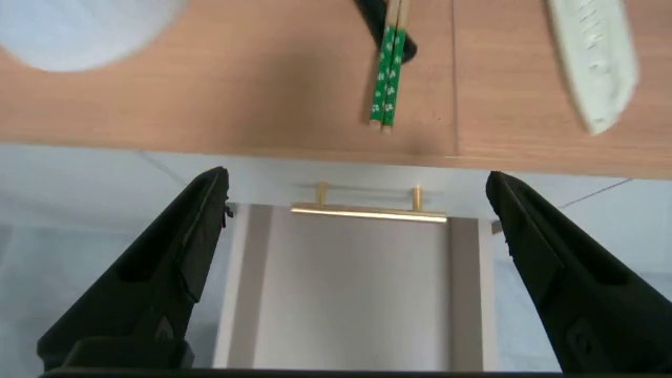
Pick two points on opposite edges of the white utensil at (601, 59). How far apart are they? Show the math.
Physical size ≈ 4.8 cm
Edge pixels: (563, 69), (635, 51)
Size in the image = √((635 − 563)² + (69 − 51)²) = 74 px
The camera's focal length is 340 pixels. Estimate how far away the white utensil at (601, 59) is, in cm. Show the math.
Distance from the camera = focal length × physical size ÷ size in the image = 340 × 4.8 ÷ 74 = 22.1 cm
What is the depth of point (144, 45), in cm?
24.7
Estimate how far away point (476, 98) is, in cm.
24.4
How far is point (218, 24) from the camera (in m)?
0.275
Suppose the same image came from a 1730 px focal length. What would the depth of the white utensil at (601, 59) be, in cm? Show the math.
Distance from the camera = focal length × physical size ÷ size in the image = 1730 × 4.8 ÷ 74 = 112.2 cm
